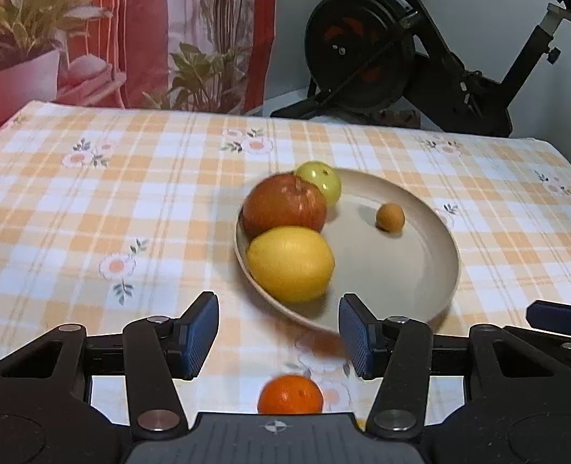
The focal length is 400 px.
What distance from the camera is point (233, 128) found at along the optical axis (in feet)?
1.63

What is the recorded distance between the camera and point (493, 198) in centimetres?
44.8

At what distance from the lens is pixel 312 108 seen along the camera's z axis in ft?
5.05

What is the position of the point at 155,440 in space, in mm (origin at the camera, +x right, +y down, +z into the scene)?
(-21, 35, 57)

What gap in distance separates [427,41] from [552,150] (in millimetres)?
745

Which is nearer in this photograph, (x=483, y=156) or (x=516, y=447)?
(x=516, y=447)

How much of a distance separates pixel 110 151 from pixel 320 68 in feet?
4.08

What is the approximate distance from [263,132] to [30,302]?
13.44 inches

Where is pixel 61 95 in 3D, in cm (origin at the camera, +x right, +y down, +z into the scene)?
(-38.0, -22.7, 57.6)

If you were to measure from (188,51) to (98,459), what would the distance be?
0.89 m

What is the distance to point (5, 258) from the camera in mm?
295

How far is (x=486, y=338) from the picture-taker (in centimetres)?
9.0

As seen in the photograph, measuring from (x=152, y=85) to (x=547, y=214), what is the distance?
0.76 meters

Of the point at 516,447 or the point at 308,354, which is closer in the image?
the point at 516,447

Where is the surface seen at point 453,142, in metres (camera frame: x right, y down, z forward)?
(0.248, -0.128, 0.544)

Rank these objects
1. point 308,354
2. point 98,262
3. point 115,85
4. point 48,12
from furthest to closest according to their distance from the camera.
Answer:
point 115,85 > point 48,12 > point 98,262 > point 308,354

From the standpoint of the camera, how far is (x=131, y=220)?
1.160 feet

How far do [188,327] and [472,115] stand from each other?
1319 mm

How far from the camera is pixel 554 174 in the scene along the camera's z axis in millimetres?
521

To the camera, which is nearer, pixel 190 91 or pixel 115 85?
pixel 115 85

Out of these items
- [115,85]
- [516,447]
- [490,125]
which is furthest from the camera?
[490,125]

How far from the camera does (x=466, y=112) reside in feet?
3.94

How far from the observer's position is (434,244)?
1.172 ft
